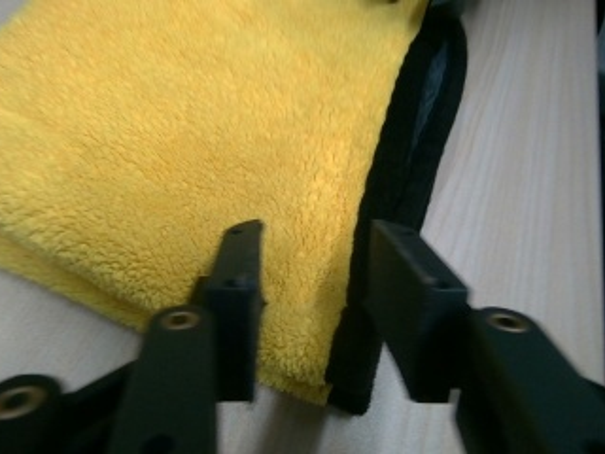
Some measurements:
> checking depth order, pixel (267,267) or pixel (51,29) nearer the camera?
pixel (267,267)
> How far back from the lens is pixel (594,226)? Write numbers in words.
one hundred sixty-three millimetres
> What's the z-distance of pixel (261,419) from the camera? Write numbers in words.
one hundred twelve millimetres
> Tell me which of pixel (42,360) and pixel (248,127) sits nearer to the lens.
pixel (42,360)
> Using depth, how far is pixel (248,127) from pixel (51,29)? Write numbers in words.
eighty-four millimetres
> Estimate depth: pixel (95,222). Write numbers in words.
one hundred fifteen millimetres
